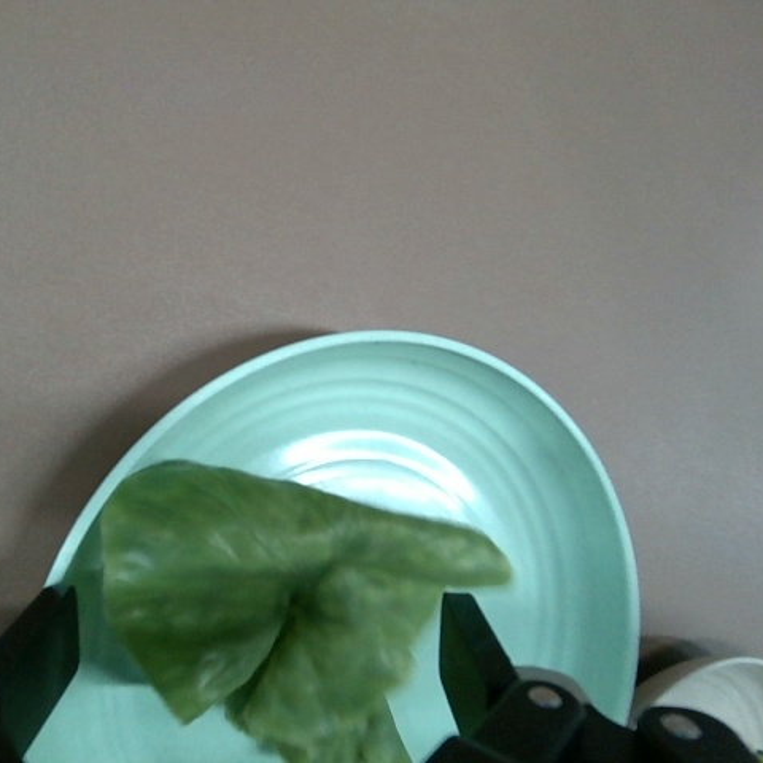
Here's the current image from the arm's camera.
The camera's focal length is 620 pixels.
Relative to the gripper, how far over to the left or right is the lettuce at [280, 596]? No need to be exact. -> 6 mm right
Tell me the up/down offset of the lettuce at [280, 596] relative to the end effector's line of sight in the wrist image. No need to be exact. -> 8 mm up
